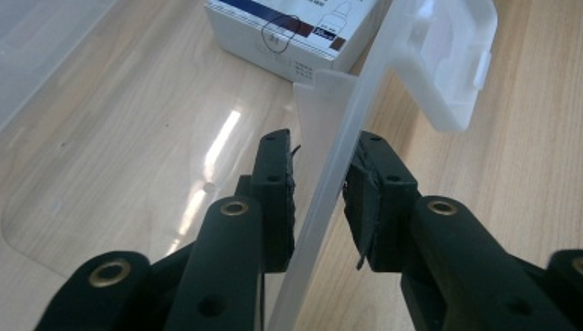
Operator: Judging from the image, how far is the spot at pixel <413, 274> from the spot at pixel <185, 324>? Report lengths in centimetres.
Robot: 5 cm
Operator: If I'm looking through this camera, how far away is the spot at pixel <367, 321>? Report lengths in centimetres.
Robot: 15 cm
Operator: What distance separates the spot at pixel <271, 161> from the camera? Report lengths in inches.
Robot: 4 in
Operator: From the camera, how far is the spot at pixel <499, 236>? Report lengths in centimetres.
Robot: 16 cm
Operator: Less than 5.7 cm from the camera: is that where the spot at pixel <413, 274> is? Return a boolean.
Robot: false
